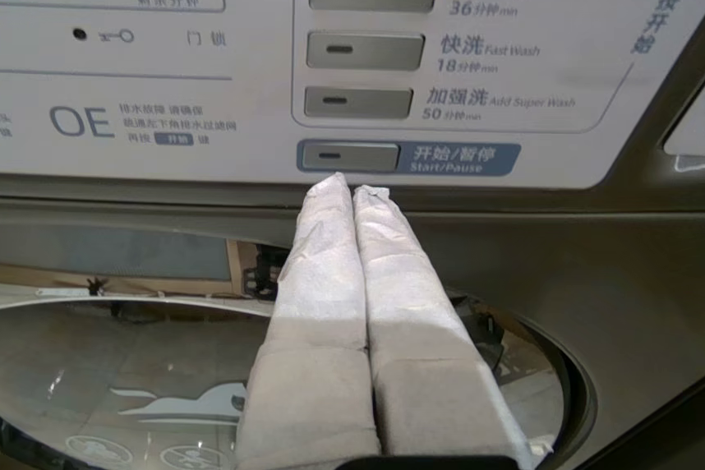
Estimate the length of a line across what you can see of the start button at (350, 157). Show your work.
Physical span ≈ 3.0 cm
Endpoints: (301, 156), (397, 158)
Apparent span = √((397 − 301)² + (158 − 156)²) = 96 px
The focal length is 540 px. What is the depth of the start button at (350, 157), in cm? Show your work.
Distance from the camera = focal length × physical span ÷ apparent span = 540 × 3.0 ÷ 96 = 16.9 cm
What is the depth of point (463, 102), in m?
0.152
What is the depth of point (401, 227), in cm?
12.9
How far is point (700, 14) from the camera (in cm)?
13.2
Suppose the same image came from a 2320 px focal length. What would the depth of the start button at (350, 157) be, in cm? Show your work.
Distance from the camera = focal length × physical span ÷ apparent span = 2320 × 3.0 ÷ 96 = 72.5 cm
